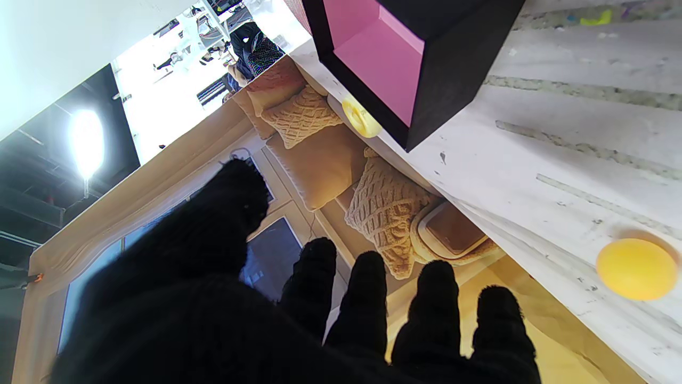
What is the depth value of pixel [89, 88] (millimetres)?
3859
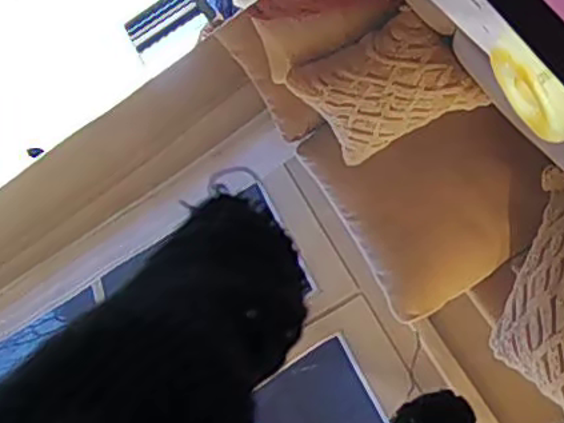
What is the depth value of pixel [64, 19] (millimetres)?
4511
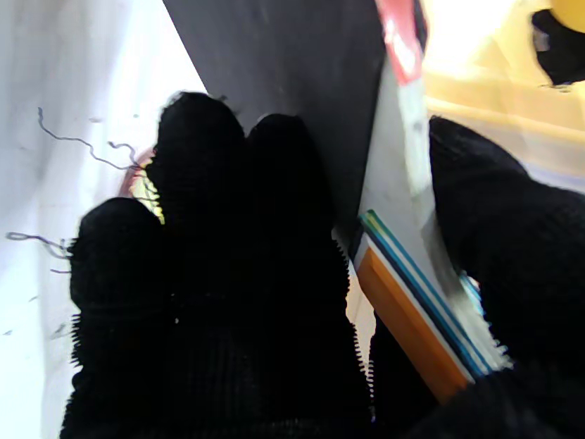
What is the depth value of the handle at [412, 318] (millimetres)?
90
